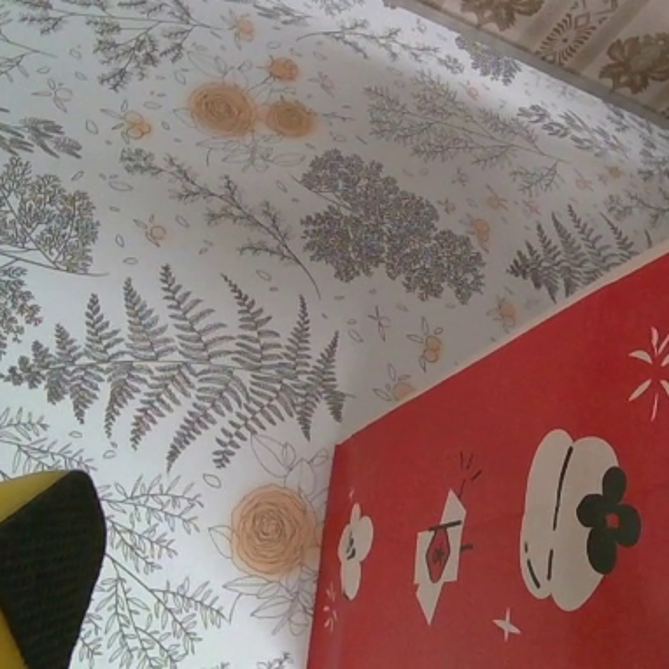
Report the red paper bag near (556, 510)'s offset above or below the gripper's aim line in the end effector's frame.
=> The gripper's vertical error to the red paper bag near (556, 510), expressed in its own frame, is 2.3 in down.
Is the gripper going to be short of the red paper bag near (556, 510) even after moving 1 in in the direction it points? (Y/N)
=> Y
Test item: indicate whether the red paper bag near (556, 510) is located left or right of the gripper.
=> The lateral correction needed for the red paper bag near (556, 510) is to the right.
